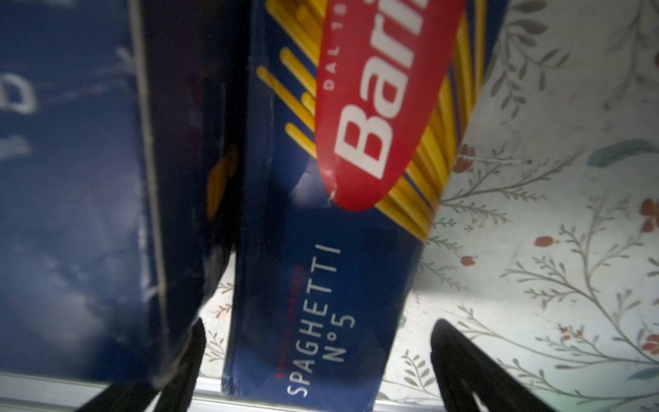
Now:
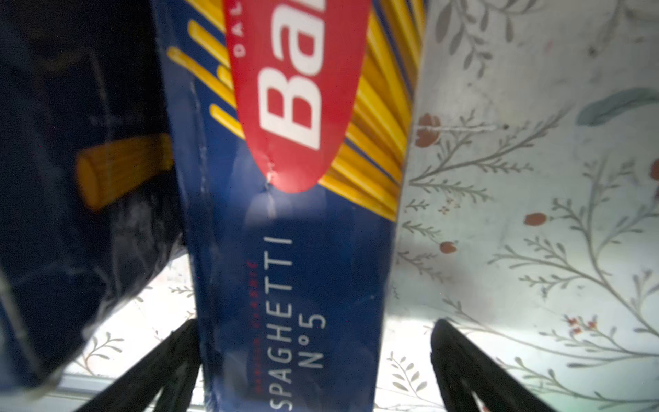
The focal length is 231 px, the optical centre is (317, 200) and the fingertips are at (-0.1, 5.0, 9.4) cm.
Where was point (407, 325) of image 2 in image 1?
[424, 327]
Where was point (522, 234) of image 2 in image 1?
[531, 253]
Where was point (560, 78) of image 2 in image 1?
[578, 125]
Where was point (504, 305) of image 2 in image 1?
[509, 313]
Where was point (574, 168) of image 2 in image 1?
[580, 201]
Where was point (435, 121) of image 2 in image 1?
[471, 151]
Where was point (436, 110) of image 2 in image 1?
[473, 142]
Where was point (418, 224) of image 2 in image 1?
[444, 239]
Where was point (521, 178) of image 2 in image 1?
[537, 206]
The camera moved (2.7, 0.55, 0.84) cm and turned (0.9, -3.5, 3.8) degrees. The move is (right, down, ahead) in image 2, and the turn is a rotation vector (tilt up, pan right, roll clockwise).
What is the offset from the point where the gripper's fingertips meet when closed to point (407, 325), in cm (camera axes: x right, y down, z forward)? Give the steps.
In image 1: (424, 327)
Lens distortion: small
With the camera's turn undone = (424, 327) rotated by (-0.9, 3.5, -3.8) degrees = (451, 328)
Shift in x = 451 - 407 = 44 px
Pixels from centre = 451 - 317 = 134 px
Depth = (focal length · move right - pixels from centre · move ahead) / shift = (231 · 2.7 - 134 · 0.84) / 44 = (623.7 - 112.56) / 44 = 511.14 / 44 = 11.6 cm
Right of the camera ≈ 4.5 cm
Down from the camera ≈ 5.9 cm
Offset = (right, down, depth) - fingertips = (4.5, 5.9, 11.6) - (-0.1, 5.0, 9.4) = (4.6, 0.9, 2.2) cm
Would closing now pinch that exact spot? no
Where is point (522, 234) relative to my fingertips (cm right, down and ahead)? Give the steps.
In image 1: (531, 253)
Lens distortion: small
With the camera's turn undone = (531, 253) rotated by (-0.9, 3.5, -3.8) degrees = (563, 245)
Shift in x = 563 - 522 = 41 px
Pixels from centre = 563 - 317 = 246 px
Depth = (focal length · move right - pixels from centre · move ahead) / shift = (231 · 2.7 - 246 · 0.84) / 41 = (623.7 - 206.64) / 41 = 417.06 / 41 = 10.2 cm
Right of the camera = (x - centre x) · depth / focal length = (522 - 317) · 10.2 / 231 = 9.1 cm
Down from the camera = (y - centre y) · depth / focal length = (234 - 200) · 10.2 / 231 = 1.5 cm
Offset = (right, down, depth) - fingertips = (9.1, 1.5, 10.2) - (-0.1, 5.0, 9.4) = (9.2, -3.5, 0.8) cm
Would closing now pinch that exact spot? no
